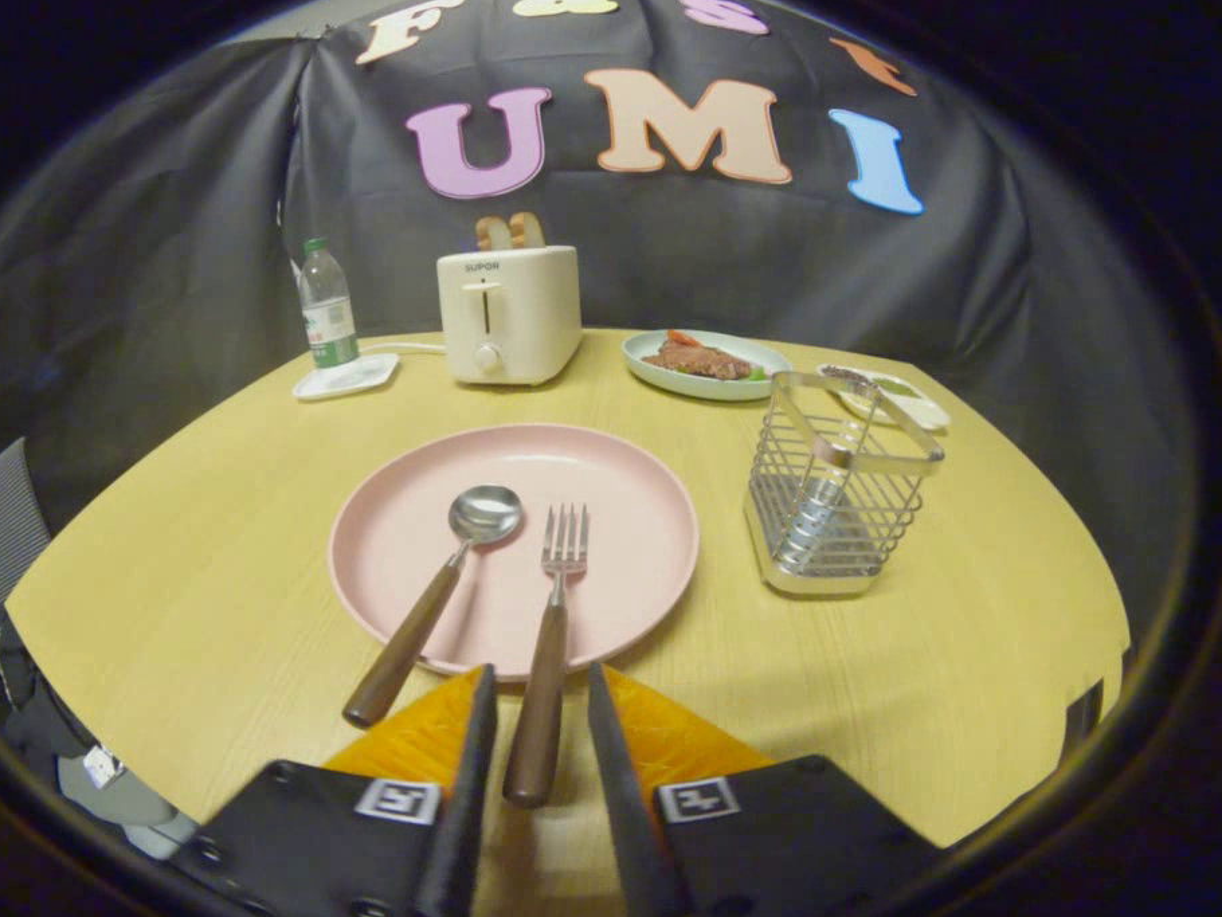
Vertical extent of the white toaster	15.7 cm
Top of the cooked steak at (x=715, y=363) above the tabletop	4.4 cm
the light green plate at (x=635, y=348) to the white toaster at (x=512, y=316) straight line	18.8 cm
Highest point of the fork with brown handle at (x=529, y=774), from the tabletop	6.7 cm
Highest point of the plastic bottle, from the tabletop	21.1 cm
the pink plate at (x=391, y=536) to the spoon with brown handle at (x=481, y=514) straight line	6.1 cm
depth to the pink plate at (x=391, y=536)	26.6 cm
